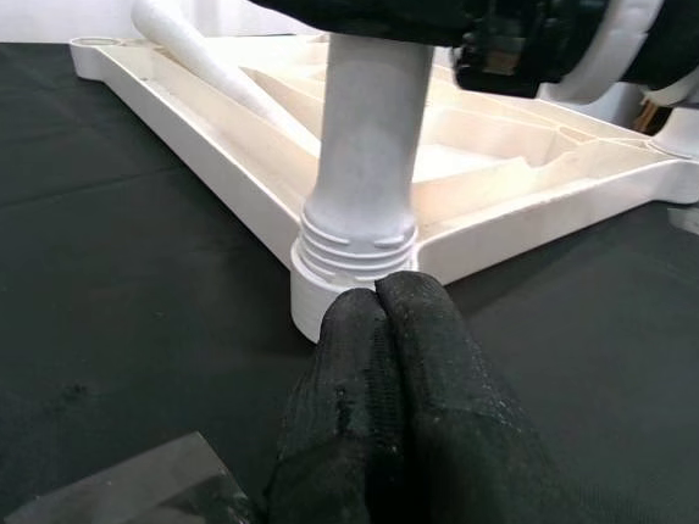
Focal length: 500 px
From this vantage point, how far off is point 207,362? About 19.4 cm.
What is the distance between the camera and point 40,184? About 30.0 cm.
Given 10 cm, is point 686,336 nearer the camera than that? No.
